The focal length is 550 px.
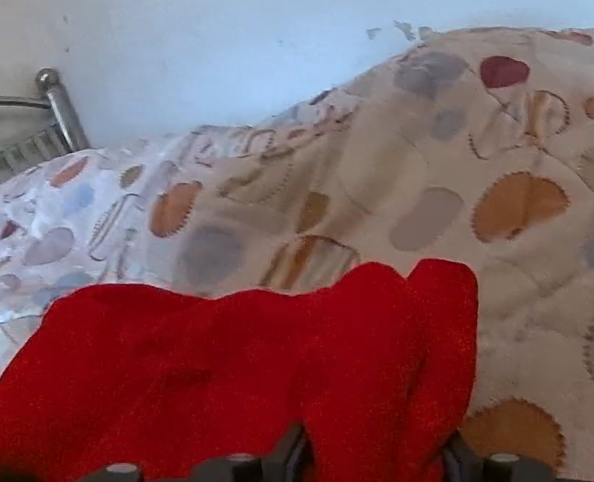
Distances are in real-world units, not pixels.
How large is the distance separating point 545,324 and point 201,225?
11.62 inches

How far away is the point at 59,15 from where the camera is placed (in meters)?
1.654

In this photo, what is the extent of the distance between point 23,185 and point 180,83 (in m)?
0.895

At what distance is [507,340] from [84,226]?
522 millimetres

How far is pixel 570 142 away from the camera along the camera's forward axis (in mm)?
334

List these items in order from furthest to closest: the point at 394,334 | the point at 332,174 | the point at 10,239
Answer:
the point at 10,239, the point at 332,174, the point at 394,334

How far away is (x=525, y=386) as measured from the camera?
0.211 metres

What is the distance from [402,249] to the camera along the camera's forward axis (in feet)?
1.156

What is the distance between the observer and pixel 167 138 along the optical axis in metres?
0.647

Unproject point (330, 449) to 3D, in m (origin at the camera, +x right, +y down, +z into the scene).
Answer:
(0.006, 0.042, 0.104)

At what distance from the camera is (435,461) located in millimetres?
105

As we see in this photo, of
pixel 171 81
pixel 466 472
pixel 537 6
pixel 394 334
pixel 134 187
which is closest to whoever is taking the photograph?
pixel 466 472

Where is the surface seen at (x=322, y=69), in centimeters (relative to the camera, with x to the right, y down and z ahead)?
(5.7, -45.0, 137.3)

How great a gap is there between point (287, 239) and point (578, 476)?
11.44 inches

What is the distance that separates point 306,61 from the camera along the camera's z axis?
1382 millimetres

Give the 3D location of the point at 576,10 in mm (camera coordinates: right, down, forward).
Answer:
(599, -539, 1024)

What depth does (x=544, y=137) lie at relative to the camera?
348mm

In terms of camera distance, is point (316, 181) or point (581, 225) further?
point (316, 181)

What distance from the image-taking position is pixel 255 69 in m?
1.455

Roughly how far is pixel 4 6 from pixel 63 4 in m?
0.279

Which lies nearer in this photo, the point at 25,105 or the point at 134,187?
the point at 134,187

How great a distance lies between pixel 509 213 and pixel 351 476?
0.246 metres

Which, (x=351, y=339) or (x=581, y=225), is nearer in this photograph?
(x=351, y=339)
